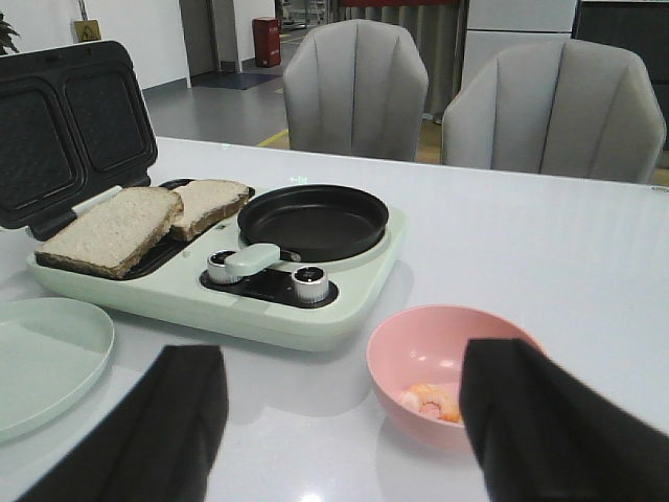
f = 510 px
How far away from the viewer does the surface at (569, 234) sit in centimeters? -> 68.1
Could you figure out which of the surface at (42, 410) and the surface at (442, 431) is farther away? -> surface at (42, 410)
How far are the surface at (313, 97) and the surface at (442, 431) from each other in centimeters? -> 159.6
